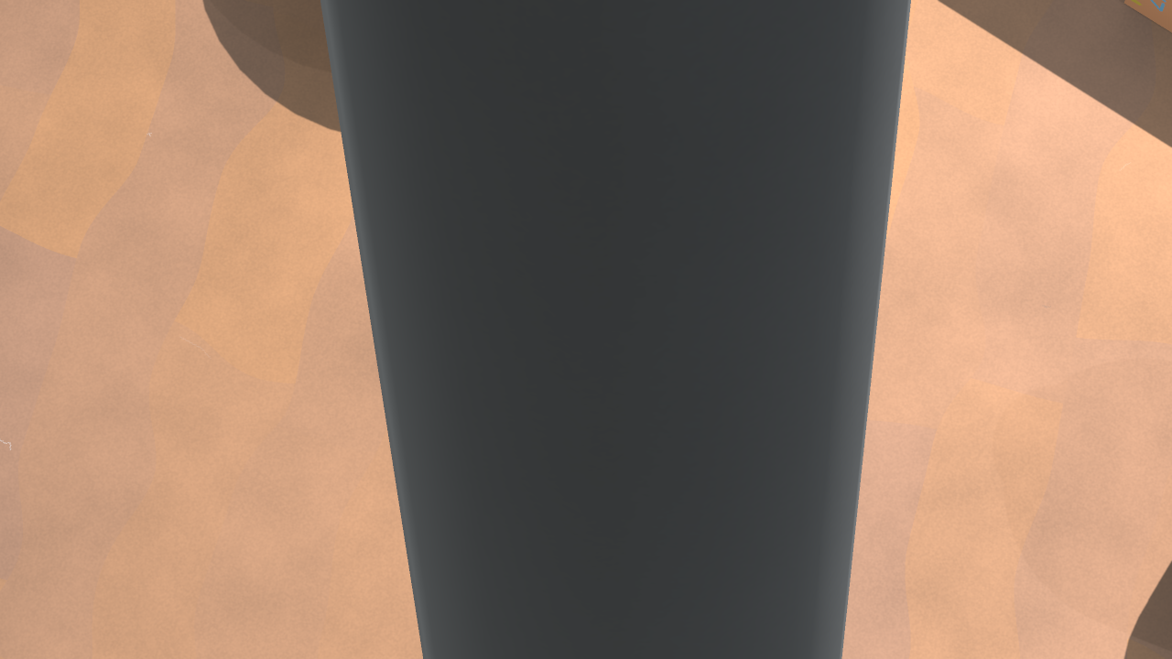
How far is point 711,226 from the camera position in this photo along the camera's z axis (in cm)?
23.8

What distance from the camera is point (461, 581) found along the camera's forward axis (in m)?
0.302

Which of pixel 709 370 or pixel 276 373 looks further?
pixel 276 373

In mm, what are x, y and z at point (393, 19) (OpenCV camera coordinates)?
(-13, -22, 226)

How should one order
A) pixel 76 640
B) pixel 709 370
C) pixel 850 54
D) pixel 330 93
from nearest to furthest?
pixel 850 54 < pixel 709 370 < pixel 76 640 < pixel 330 93

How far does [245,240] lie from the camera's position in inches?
34.73

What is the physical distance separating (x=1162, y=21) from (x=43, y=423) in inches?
12.85

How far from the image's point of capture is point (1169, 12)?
2.944 feet

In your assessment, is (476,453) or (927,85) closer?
(476,453)

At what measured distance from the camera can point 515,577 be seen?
0.292 meters

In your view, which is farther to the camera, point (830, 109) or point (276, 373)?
point (276, 373)

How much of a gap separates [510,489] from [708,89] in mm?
64

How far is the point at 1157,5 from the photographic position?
0.899 metres

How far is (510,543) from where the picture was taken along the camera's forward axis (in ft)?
0.940

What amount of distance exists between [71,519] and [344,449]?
0.074 m

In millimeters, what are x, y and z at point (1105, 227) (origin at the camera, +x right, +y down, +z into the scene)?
(142, -28, 885)

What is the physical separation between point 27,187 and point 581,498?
0.635 m

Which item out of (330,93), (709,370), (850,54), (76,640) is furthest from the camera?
(330,93)

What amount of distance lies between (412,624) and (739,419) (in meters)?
0.584

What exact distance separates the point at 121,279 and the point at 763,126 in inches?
26.04

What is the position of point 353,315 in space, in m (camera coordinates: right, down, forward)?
(-0.062, -0.004, 0.874)

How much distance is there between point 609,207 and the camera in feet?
0.771

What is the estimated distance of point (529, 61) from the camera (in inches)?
8.69
